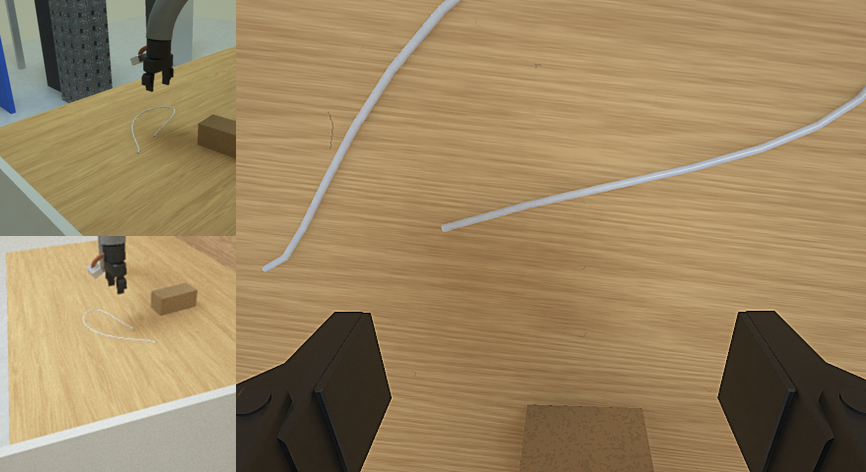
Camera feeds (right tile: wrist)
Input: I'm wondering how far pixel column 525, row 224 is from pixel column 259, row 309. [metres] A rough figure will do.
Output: Roughly 0.17 metres.
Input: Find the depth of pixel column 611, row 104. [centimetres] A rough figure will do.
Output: Roughly 19 centimetres.
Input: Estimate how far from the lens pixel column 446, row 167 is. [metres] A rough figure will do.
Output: Roughly 0.21 metres.
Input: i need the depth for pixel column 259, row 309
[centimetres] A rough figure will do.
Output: Roughly 26 centimetres.
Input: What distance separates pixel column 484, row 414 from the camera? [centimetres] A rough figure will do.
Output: Roughly 29 centimetres.
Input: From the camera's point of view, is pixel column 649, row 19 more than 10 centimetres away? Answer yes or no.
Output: Yes.
